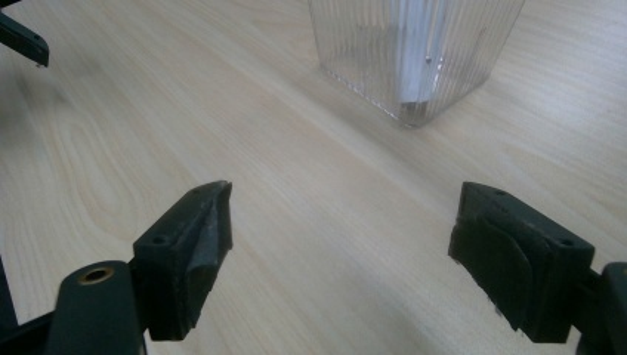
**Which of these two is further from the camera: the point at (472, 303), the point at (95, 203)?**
The point at (95, 203) is the farther one.

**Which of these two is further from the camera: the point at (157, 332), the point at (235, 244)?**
The point at (235, 244) is the farther one.

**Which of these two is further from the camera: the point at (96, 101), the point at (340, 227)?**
The point at (96, 101) is the farther one.

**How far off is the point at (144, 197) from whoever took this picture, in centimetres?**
Close to 19.9 centimetres.

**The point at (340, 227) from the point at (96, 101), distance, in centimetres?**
They're about 22.7 centimetres apart.

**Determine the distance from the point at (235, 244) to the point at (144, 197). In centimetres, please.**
approx 7.2 centimetres

